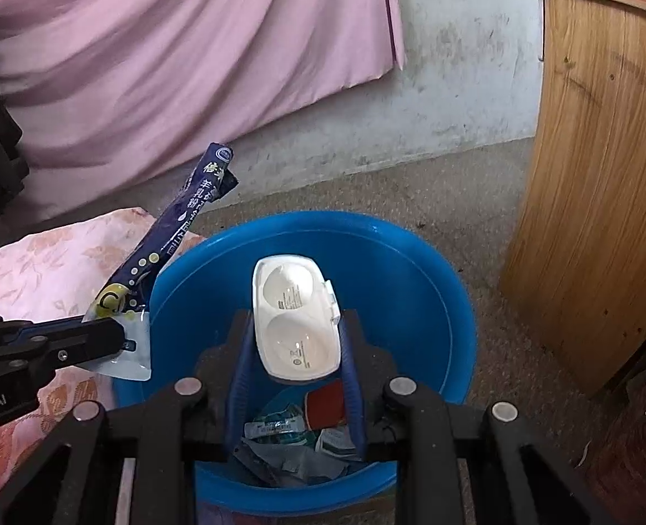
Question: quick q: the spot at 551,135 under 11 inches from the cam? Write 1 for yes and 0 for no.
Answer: 0

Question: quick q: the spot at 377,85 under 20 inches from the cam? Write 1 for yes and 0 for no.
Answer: 0

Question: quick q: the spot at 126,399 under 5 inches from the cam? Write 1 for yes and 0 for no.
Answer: 0

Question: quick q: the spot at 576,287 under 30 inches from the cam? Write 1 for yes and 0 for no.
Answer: 1

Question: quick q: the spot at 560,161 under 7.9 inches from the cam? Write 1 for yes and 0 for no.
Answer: 0

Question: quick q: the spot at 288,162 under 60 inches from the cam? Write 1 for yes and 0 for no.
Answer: 1

